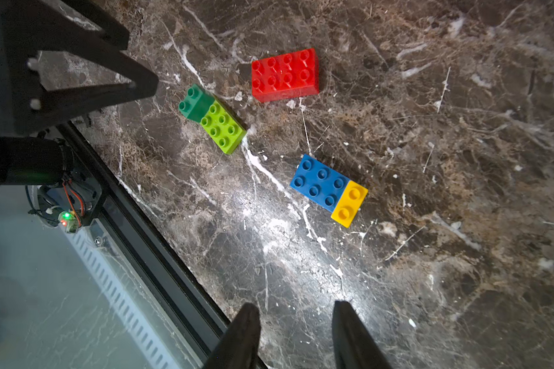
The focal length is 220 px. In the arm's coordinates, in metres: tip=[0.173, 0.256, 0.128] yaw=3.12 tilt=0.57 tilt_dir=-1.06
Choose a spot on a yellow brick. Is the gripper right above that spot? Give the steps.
Yellow brick: pixel (354, 193)
Where the gripper would land: (336, 248)
Offset right in the image ≈ 0.019 m
Offset up in the image ≈ 0.049 m
Image right, in the arm's axes = (cos(yaw), sin(yaw)) = (cos(3.12), sin(3.12)) = (-1.000, 0.022)
Image up, in the arm's axes = (-sin(yaw), cos(yaw)) = (-0.022, -1.000)
Move = offset right × image right + offset up × image up = 0.019 × (-1.000, 0.022) + 0.049 × (-0.022, -1.000) = (-0.020, -0.049) m
Goal = tip + move = (0.173, 0.256) + (-0.020, -0.049) = (0.153, 0.207) m
Distance to move = √((-0.020)² + (-0.049)²) = 0.053 m
Lined up (within 0.02 m)? 0.053 ≥ 0.02, so no
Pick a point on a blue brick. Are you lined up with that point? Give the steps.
Blue brick: pixel (319, 183)
Where the gripper would land: (336, 248)
Offset right in the image ≈ -0.012 m
Offset up in the image ≈ 0.059 m
Image right, in the arm's axes = (cos(yaw), sin(yaw)) = (cos(3.12), sin(3.12)) = (-1.000, 0.022)
Image up, in the arm's axes = (-sin(yaw), cos(yaw)) = (-0.022, -1.000)
Move = offset right × image right + offset up × image up = -0.012 × (-1.000, 0.022) + 0.059 × (-0.022, -1.000) = (0.011, -0.059) m
Goal = tip + move = (0.173, 0.256) + (0.011, -0.059) = (0.184, 0.197) m
Distance to move = √(0.011² + (-0.059)²) = 0.060 m
Lined up (within 0.02 m)? 0.060 ≥ 0.02, so no
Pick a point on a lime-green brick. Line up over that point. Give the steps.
Lime-green brick: pixel (220, 124)
Where the gripper would land: (336, 248)
Offset right in the image ≈ -0.122 m
Offset up in the image ≈ 0.118 m
Image right, in the arm's axes = (cos(yaw), sin(yaw)) = (cos(3.12), sin(3.12)) = (-1.000, 0.022)
Image up, in the arm's axes = (-sin(yaw), cos(yaw)) = (-0.022, -1.000)
Move = offset right × image right + offset up × image up = -0.122 × (-1.000, 0.022) + 0.118 × (-0.022, -1.000) = (0.119, -0.121) m
Goal = tip + move = (0.173, 0.256) + (0.119, -0.121) = (0.292, 0.135) m
Distance to move = √(0.119² + (-0.121)²) = 0.170 m
Already lined up (within 0.02 m)? 0.170 ≥ 0.02, so no
